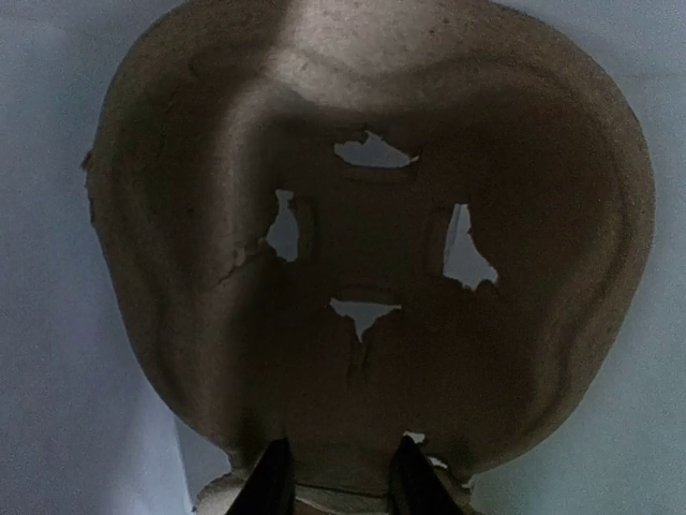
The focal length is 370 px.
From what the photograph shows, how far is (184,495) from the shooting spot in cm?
22.7

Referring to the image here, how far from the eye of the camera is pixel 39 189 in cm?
14.1

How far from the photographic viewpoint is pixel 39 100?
0.125 m

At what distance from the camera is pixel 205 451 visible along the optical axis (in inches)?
8.08

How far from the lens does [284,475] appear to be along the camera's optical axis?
3.11 inches

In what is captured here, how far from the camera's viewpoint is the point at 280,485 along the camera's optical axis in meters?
0.074

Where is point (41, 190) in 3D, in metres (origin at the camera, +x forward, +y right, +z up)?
(0.141, -0.146, 0.034)

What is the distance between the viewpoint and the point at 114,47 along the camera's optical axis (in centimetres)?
12.0

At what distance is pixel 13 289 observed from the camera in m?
0.148

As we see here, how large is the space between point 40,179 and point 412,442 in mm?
194

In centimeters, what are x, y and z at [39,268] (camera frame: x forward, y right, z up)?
(15.5, -16.0, -0.5)

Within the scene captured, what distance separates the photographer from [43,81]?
0.399ft

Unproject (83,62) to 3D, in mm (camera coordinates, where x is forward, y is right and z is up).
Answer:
(121, -112, 87)
